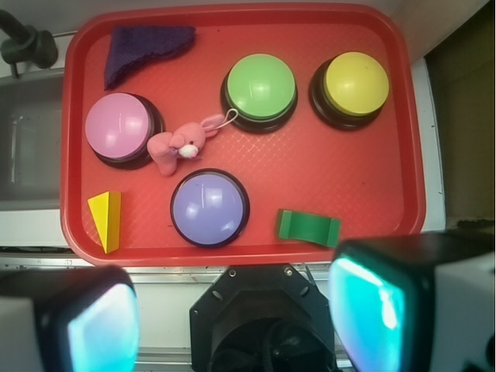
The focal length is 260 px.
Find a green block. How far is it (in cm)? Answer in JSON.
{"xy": [308, 228], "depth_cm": 27.0}
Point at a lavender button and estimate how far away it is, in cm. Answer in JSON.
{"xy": [209, 206], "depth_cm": 25.3}
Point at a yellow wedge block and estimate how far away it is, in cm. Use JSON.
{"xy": [106, 218], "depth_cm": 26.4}
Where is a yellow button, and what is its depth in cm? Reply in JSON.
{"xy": [356, 83], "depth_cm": 25.7}
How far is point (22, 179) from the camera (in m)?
0.289
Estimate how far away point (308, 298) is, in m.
0.265
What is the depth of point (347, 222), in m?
0.288
